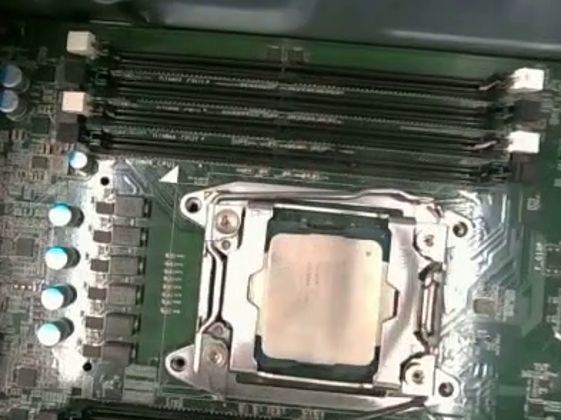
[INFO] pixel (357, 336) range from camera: 7.6 inches
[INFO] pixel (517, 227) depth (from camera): 8.2 inches
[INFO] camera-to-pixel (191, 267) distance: 7.8 inches
